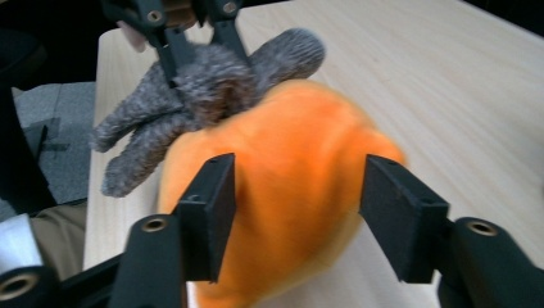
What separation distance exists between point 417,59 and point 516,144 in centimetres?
16.0

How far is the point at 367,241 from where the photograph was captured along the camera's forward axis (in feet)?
0.66

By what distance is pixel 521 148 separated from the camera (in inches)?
10.27

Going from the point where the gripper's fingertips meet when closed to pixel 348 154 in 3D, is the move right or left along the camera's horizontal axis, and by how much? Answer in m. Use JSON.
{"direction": "right", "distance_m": 0.021}

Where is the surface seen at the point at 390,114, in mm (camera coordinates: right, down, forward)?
(126, -41, 294)

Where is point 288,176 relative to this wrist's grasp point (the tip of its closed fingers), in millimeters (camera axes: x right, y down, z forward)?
(-2, 3, 6)

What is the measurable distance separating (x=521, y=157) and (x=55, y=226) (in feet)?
1.52

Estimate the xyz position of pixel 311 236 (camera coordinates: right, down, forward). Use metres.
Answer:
(0.017, 0.036, 0.123)

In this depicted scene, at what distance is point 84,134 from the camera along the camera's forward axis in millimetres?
1207

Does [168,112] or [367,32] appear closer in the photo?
[168,112]

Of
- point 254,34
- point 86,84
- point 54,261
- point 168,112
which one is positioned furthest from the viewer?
point 86,84

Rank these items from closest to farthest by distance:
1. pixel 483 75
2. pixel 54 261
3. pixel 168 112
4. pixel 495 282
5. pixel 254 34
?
pixel 495 282, pixel 168 112, pixel 54 261, pixel 483 75, pixel 254 34

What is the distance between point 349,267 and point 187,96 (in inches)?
6.03

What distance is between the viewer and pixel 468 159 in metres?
0.25

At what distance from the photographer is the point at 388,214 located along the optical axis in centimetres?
8.3

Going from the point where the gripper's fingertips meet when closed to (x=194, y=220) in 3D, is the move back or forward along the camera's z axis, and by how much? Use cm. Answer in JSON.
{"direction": "back", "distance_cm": 4.5}

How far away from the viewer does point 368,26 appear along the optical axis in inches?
16.97

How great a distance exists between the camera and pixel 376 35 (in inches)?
16.22

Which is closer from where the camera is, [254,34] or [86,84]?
[254,34]

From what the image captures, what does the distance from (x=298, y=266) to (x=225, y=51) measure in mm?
102

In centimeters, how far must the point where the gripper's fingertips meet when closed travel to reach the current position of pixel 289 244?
3.4

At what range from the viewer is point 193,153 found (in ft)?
0.41

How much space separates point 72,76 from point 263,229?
4.432 ft

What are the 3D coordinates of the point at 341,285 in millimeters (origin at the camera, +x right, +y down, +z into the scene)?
(46, 87, 183)

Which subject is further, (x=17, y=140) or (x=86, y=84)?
(x=86, y=84)

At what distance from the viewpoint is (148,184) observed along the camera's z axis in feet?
0.79

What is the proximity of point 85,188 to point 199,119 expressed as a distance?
111.6 centimetres
